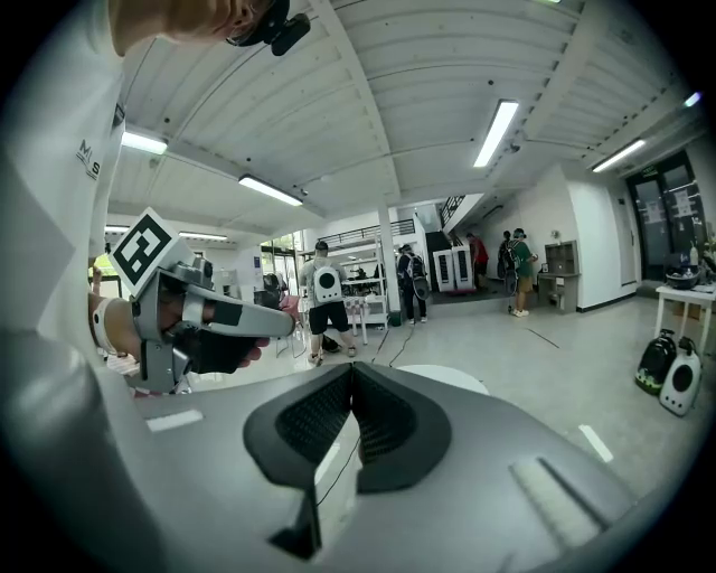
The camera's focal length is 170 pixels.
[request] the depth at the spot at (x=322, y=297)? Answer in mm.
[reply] 1847 mm
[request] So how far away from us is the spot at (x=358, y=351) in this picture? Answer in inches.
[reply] 91.9 in
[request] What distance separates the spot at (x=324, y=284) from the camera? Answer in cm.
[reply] 187.3 cm
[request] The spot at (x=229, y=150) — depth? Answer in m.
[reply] 1.381 m
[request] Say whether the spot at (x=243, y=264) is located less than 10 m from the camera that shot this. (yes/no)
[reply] yes
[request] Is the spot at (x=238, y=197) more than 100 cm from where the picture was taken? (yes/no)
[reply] yes
